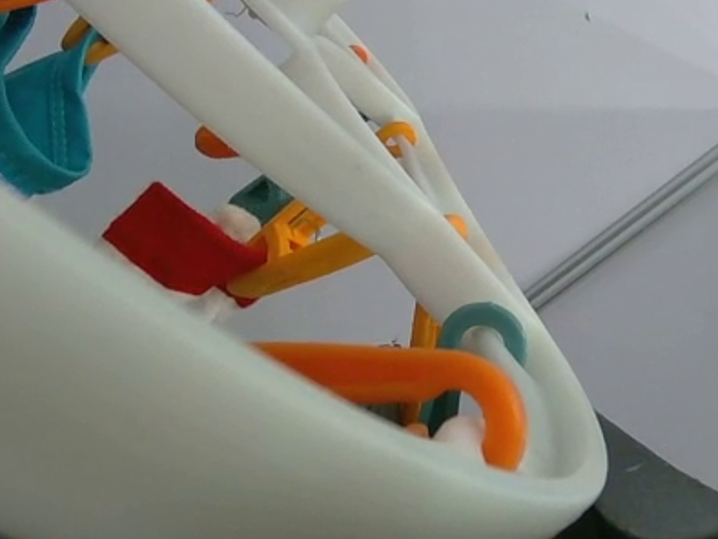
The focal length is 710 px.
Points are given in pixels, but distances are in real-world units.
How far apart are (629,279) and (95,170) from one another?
71.5 centimetres

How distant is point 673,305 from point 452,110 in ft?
1.416

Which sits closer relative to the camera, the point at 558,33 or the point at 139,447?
the point at 139,447

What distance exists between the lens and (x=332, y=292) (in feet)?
3.122

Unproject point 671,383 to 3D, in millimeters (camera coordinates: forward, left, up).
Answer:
(899, -414, -151)

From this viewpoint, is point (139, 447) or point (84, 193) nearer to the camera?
point (139, 447)

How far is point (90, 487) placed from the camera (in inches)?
2.08

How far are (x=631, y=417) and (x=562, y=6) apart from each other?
0.533 m

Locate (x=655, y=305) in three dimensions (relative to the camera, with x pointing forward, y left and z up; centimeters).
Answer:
(96.1, -41.8, -5.0)

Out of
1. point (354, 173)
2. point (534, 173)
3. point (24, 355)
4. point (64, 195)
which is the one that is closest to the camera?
point (24, 355)

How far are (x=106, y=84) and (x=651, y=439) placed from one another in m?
0.746

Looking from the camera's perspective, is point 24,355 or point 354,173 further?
point 354,173

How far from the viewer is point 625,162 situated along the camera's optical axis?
95.1 centimetres

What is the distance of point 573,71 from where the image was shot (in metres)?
0.808

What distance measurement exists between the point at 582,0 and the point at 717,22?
0.715ft

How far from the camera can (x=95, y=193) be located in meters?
0.714

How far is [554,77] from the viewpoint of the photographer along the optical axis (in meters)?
0.806

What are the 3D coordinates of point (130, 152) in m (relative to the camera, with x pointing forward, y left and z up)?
(0.698, 0.212, 0.110)

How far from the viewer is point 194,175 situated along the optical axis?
73.9 cm

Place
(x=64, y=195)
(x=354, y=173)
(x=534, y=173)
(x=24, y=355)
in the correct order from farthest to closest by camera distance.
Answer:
(x=534, y=173) > (x=64, y=195) > (x=354, y=173) > (x=24, y=355)

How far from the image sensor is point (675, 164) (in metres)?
0.990

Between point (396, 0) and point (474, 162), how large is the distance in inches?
9.54

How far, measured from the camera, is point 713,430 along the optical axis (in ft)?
2.754
